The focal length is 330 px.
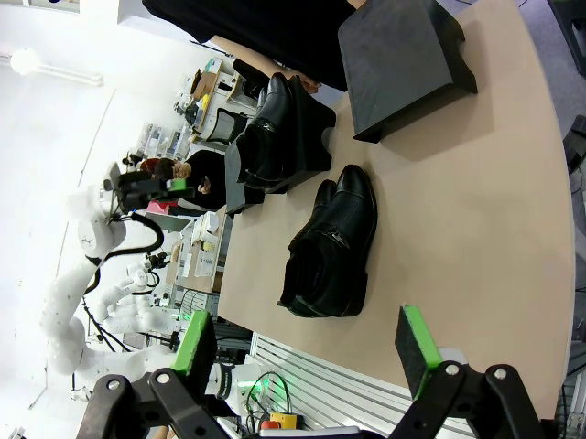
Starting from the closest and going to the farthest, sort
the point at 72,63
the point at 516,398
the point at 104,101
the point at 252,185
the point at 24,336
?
the point at 516,398, the point at 252,185, the point at 24,336, the point at 72,63, the point at 104,101

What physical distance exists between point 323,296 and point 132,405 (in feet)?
1.337

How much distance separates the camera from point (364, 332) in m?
0.489

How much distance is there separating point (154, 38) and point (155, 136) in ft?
5.828

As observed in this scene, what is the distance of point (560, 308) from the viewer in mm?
236

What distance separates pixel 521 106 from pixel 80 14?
5.144 metres

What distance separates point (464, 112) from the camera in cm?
40.5

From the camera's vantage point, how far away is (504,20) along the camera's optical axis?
0.347 metres

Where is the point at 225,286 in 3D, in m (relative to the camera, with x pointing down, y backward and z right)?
(0.228, -1.212, -0.257)

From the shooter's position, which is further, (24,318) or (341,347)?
(24,318)

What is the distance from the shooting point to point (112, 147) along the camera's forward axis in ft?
15.503

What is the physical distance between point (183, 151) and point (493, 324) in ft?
18.080

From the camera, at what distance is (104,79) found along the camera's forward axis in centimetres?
463.3

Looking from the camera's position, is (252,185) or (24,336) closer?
(252,185)

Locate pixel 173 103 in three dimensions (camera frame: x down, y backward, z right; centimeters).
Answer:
(-225.9, -554.6, -222.2)

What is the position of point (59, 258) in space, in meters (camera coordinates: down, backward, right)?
(0.460, -3.861, -3.343)

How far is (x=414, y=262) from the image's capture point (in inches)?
17.28

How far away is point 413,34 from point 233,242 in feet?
3.301

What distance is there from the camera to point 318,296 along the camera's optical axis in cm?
49.0

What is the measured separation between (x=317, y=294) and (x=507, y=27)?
49.8 cm

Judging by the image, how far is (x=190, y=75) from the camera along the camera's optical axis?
15.999 feet

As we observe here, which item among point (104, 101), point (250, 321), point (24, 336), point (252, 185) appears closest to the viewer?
point (252, 185)

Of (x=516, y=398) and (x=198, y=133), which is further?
(x=198, y=133)
